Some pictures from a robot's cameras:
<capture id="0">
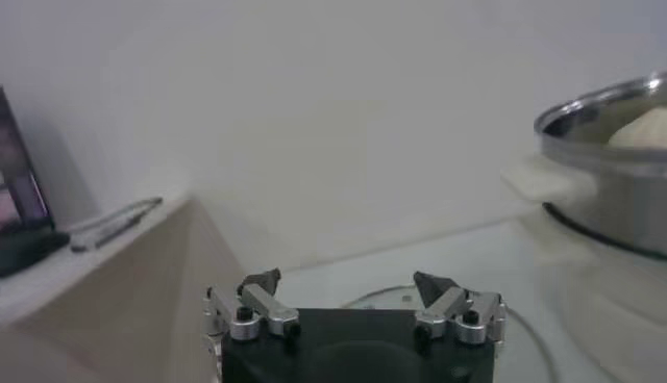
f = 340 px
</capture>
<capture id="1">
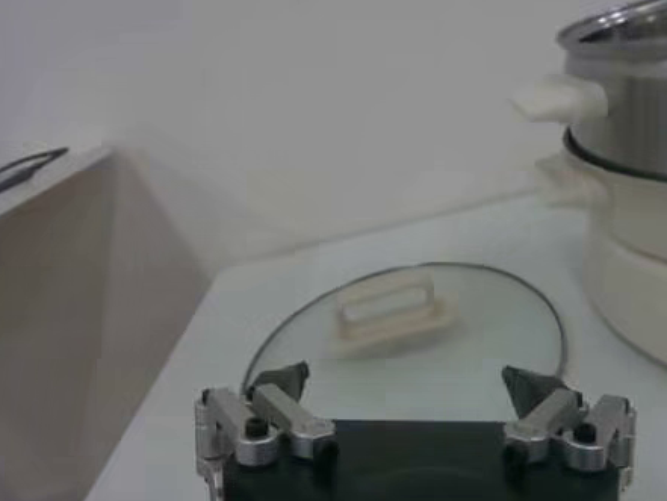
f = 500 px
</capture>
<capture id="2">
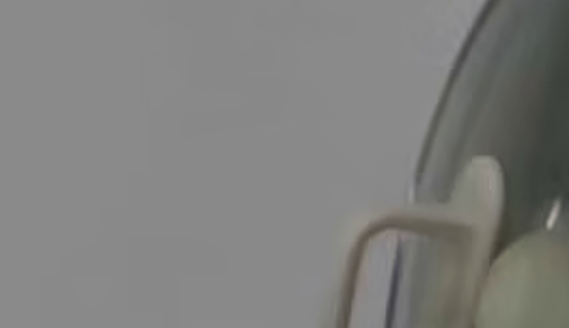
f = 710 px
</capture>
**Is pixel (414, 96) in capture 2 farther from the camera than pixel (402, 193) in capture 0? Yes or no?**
no

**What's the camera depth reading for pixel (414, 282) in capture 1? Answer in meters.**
0.415 metres

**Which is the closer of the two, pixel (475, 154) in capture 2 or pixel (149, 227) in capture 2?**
pixel (475, 154) in capture 2

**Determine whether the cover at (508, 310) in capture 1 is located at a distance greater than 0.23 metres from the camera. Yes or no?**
yes

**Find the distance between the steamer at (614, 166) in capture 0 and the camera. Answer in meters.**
0.225 metres

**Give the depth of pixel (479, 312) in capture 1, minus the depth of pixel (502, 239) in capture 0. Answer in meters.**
-0.103 metres

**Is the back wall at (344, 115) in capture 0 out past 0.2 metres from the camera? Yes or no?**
yes

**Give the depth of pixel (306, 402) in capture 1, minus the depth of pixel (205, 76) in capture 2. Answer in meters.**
-0.066 metres

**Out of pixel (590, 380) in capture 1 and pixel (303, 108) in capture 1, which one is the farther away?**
pixel (303, 108) in capture 1

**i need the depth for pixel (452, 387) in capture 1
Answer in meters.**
0.382 metres

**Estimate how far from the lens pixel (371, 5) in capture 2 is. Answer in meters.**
0.492 metres

